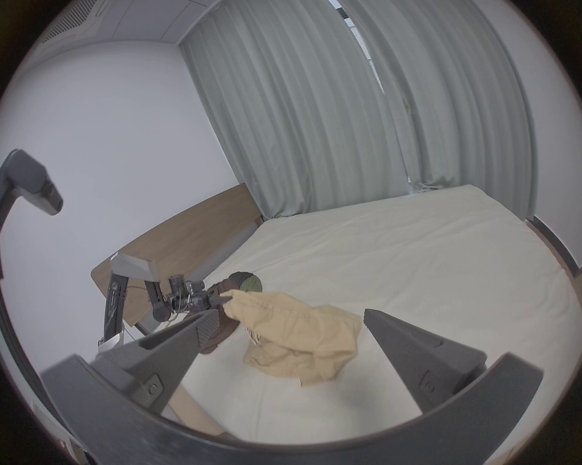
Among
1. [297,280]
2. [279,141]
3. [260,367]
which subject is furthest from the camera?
[279,141]

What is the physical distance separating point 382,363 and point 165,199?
145.3 centimetres

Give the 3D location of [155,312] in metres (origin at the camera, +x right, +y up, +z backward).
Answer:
(-0.402, -0.239, -0.346)

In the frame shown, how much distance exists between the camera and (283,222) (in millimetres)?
1464

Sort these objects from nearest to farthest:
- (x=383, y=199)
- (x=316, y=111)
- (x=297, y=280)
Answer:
(x=297, y=280), (x=316, y=111), (x=383, y=199)

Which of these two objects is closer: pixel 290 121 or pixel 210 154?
pixel 290 121

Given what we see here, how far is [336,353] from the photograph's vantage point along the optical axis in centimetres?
33.2

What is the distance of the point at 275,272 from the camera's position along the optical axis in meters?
0.806

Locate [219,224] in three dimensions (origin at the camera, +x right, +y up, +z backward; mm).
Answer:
(-604, 69, -1269)

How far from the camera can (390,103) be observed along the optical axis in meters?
0.765

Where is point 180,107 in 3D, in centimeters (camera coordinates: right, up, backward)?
(-104.5, 119.1, -104.2)

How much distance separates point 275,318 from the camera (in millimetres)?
445

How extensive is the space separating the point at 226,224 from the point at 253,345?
3.548 feet

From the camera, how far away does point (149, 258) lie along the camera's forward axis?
2.513 feet

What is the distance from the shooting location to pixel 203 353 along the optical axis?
465mm

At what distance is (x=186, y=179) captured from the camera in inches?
44.15

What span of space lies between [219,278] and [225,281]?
0.193m

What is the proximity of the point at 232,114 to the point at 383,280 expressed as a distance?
5.634 ft

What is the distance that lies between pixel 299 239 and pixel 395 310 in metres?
0.734

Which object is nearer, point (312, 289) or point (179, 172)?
point (312, 289)

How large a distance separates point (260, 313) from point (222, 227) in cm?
101.6

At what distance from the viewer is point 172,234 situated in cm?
92.1

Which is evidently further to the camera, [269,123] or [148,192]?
[269,123]
